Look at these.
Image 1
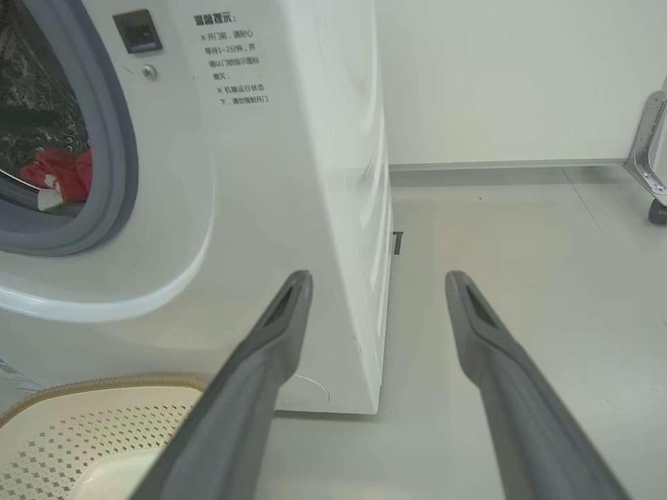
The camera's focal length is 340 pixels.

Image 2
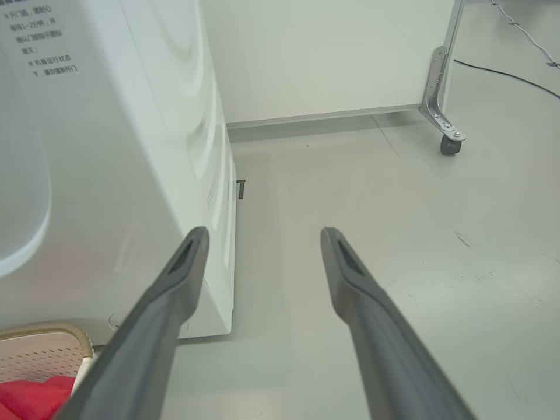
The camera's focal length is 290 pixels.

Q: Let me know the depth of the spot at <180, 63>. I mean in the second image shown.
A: 30.8 centimeters.
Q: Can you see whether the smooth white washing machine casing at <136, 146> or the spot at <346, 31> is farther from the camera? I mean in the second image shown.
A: The spot at <346, 31>.
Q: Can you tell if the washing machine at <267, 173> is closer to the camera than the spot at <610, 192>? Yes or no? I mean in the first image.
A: Yes.
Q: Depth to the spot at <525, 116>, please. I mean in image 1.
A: 70.0 centimeters.
